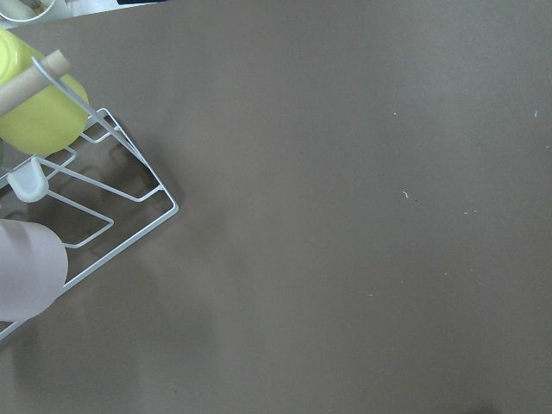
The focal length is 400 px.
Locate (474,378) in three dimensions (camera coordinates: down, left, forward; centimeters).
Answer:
(15.3, -17.9, 36.2)

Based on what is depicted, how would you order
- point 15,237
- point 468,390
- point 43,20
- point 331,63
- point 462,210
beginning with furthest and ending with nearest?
point 43,20
point 331,63
point 462,210
point 468,390
point 15,237

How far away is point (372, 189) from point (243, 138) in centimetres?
14.0

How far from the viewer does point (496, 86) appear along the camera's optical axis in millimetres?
422

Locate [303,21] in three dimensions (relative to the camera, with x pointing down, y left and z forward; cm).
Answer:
(-20.6, -2.9, 44.0)

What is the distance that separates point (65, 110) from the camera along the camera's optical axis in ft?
1.007

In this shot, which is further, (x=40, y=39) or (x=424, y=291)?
(x=40, y=39)

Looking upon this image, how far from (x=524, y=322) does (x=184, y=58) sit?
430 mm

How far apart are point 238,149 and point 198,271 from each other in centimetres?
12.8

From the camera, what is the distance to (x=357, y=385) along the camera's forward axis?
14.24 inches

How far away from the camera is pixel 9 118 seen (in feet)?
0.920

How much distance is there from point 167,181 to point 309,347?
211 mm

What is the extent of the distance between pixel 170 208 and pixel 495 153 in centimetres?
33.2

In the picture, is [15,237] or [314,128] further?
[314,128]

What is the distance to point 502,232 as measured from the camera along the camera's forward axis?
0.389 m

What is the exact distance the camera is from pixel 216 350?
370mm

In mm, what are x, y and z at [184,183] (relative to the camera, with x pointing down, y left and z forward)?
(-26, 93, 404)

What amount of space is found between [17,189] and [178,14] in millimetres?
294

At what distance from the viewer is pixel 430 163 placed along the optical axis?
40.5 cm

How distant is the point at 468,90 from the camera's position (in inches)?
16.58

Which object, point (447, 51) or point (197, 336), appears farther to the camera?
point (447, 51)

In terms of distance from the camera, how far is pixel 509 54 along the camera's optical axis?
0.429m

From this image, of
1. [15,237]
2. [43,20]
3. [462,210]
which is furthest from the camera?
[43,20]
